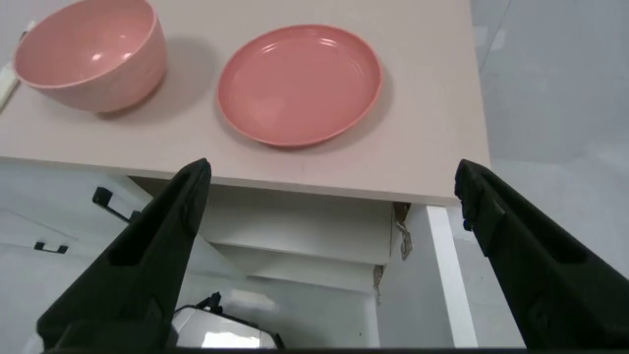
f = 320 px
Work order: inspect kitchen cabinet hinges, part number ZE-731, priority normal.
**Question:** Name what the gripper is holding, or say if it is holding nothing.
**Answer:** nothing

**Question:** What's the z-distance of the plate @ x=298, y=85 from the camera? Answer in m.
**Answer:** Close to 0.357 m.

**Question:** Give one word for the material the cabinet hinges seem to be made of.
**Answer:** metal

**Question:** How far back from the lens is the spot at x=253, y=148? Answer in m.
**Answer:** Maybe 0.320 m.

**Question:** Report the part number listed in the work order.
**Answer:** ZE-731

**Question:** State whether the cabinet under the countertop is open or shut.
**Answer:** open

